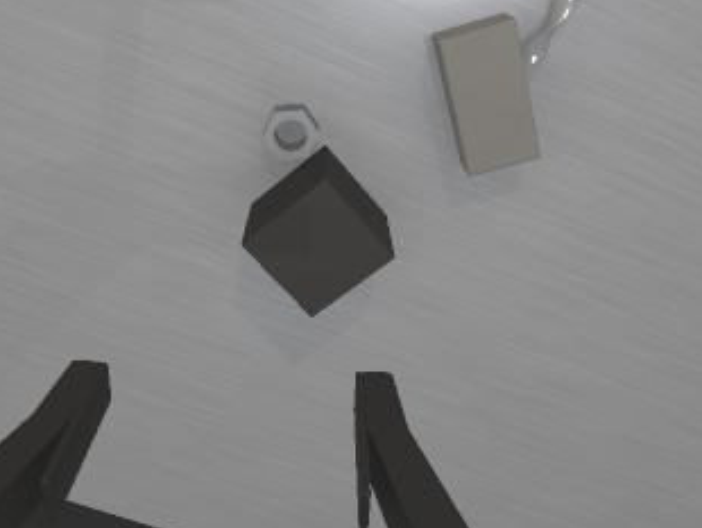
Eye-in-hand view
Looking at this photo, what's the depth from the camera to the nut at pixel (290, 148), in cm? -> ~36.3 cm
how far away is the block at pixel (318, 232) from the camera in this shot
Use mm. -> ~337 mm
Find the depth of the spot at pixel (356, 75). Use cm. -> ~35.6 cm
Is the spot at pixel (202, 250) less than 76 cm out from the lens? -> Yes
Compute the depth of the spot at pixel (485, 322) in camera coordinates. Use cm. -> ~42.7 cm
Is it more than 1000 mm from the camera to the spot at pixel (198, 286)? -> No
